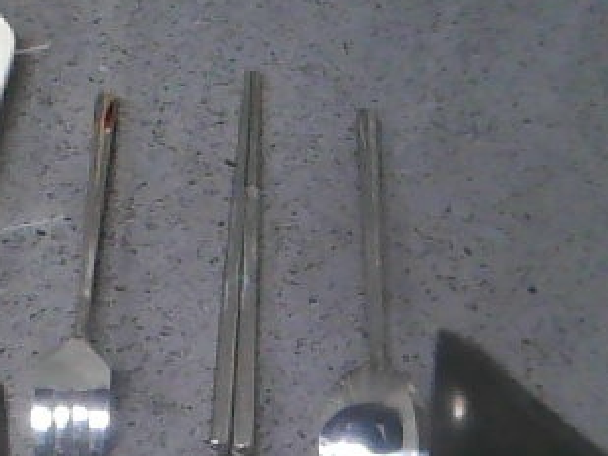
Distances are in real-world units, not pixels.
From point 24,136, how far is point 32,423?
0.438 feet

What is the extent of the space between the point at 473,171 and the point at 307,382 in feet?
0.42

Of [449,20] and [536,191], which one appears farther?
[449,20]

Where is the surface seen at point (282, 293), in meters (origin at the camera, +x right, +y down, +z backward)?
(-0.008, 0.024, -0.357)

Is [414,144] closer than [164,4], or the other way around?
[414,144]

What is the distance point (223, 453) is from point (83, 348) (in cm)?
5.9

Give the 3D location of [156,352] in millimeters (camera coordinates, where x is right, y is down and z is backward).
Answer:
(-51, 43, -333)

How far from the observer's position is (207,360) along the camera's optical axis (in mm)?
334

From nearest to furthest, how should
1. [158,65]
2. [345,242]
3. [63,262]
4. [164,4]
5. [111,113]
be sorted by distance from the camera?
1. [63,262]
2. [345,242]
3. [111,113]
4. [158,65]
5. [164,4]

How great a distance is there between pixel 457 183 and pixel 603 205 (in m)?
0.06

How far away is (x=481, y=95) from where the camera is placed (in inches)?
17.49

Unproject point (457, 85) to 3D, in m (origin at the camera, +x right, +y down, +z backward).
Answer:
(0.069, -0.065, -0.448)

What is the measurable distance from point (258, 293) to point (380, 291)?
4.4cm

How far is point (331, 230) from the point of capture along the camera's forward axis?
380mm

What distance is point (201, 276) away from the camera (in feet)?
1.17

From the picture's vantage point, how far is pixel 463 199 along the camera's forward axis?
0.40m

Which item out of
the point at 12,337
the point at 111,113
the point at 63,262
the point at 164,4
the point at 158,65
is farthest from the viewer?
the point at 164,4

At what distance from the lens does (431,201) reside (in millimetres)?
397

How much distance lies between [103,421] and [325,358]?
0.261 feet

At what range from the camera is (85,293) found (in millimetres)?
339

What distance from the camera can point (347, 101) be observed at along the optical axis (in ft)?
1.42

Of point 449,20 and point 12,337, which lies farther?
point 449,20

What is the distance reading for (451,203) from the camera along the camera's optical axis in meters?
0.40
